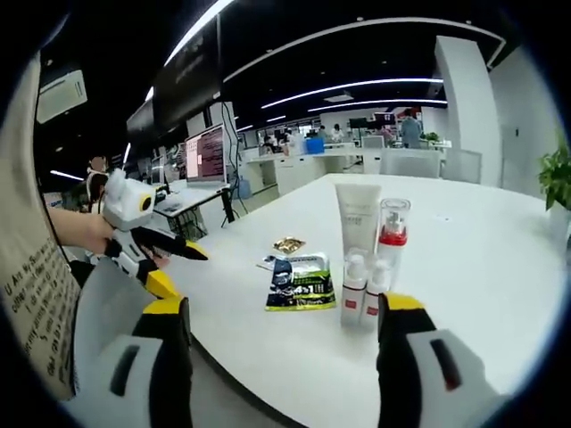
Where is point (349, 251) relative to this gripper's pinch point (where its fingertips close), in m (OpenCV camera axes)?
(0.081, -0.003, 0.121)

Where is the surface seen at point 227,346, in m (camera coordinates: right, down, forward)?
(-0.082, 0.197, 0.218)

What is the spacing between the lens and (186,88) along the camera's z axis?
50.3 cm

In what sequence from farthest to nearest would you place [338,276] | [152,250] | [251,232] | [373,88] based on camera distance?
1. [373,88]
2. [251,232]
3. [338,276]
4. [152,250]

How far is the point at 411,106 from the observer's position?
3.91 m

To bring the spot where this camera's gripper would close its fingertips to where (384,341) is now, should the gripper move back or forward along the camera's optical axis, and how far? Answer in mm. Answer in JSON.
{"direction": "back", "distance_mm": 66}

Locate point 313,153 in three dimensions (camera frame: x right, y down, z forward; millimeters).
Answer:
(488, -969, 2910)

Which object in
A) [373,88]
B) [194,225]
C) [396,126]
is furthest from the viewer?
[373,88]

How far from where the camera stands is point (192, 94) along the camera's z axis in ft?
1.64

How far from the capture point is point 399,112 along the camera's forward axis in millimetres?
4188

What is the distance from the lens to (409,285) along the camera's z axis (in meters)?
0.26

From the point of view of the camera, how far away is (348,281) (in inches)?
7.83

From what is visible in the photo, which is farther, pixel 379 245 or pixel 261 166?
pixel 261 166

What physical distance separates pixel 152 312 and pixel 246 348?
201 mm

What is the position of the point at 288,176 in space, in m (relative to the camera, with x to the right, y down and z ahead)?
(0.086, -0.611, 3.095)

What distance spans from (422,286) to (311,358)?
0.736 feet

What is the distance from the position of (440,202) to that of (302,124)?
540.3 cm

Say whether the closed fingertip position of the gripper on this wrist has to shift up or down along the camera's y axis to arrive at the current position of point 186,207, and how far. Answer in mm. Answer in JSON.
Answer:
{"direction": "up", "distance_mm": 75}

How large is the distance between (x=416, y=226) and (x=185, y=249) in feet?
1.80

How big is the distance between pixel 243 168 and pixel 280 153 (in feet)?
2.71

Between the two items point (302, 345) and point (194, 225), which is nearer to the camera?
point (302, 345)

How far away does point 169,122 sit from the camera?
0.64m

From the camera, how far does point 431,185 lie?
706 millimetres

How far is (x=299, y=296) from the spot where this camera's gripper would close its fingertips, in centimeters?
19.5

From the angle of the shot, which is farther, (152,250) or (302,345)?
(152,250)

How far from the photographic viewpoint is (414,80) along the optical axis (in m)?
2.69

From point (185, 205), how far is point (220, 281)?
31.5 centimetres
